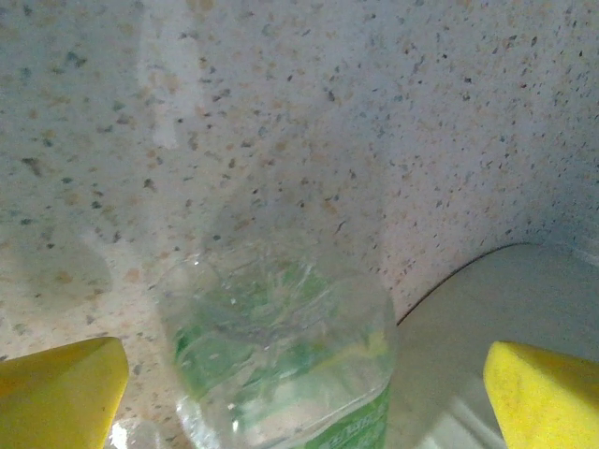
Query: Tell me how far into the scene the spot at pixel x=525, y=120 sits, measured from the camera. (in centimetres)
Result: Somewhere near 17.0 cm.
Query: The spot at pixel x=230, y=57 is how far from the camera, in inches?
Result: Looks like 3.8 in.
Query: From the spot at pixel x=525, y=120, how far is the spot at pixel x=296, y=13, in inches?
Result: Around 5.1 in.
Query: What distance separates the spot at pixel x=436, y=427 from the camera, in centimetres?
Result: Looks like 14.8 cm.
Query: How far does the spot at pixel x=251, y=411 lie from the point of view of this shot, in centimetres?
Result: 8.3 cm from the camera.
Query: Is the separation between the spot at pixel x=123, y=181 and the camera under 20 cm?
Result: Yes.
